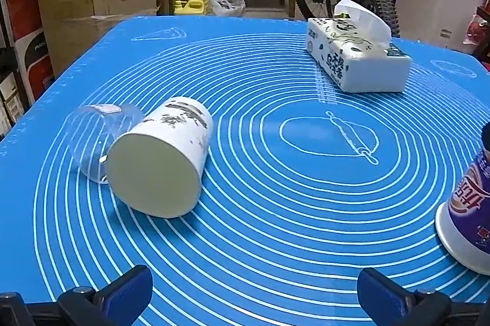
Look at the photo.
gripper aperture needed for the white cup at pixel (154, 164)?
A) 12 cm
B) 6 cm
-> B
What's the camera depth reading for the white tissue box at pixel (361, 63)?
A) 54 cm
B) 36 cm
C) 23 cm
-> B
